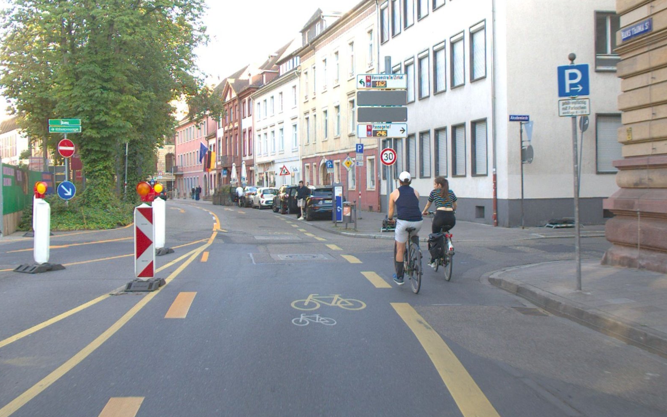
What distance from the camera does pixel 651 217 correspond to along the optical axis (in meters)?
11.1

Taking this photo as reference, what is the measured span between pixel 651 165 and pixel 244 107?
6483 centimetres

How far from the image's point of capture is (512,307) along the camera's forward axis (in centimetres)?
907

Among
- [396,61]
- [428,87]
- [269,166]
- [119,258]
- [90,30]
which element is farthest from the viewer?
[269,166]

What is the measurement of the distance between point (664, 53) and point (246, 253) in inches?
367

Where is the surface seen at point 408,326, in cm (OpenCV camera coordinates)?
(84, 126, 771)

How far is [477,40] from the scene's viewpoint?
26.1 meters

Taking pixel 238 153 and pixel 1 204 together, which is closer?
pixel 1 204

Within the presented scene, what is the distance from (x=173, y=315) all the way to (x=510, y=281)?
17.1 ft

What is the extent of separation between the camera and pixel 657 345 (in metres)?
6.83

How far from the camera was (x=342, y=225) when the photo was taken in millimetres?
27975

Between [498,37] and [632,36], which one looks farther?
[498,37]

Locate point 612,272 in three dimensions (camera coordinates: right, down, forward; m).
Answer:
(4.33, 0.96, 10.70)

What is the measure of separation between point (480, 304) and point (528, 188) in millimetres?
15519

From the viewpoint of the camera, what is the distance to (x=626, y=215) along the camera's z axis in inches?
467

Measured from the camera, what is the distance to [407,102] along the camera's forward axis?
1314 inches

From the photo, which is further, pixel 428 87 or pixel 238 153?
pixel 238 153

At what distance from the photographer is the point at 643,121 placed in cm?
1145

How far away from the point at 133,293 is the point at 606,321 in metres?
6.37

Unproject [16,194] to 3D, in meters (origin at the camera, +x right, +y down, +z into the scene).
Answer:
(-10.43, -0.44, 22.42)

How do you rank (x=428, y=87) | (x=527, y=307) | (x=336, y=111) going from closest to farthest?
(x=527, y=307)
(x=428, y=87)
(x=336, y=111)

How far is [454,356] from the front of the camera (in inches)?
252

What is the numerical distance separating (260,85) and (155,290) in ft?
197
